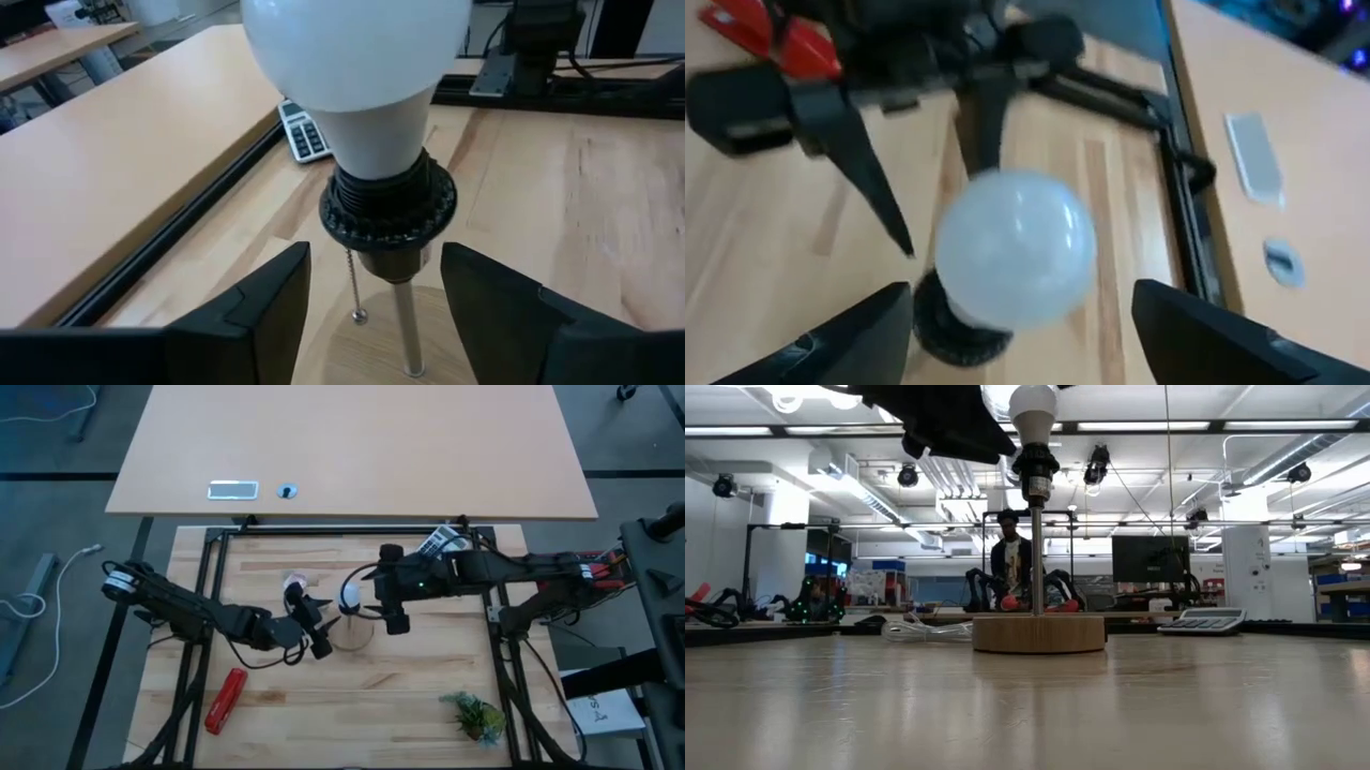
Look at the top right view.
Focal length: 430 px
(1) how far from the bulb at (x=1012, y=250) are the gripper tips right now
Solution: 1.1 inches
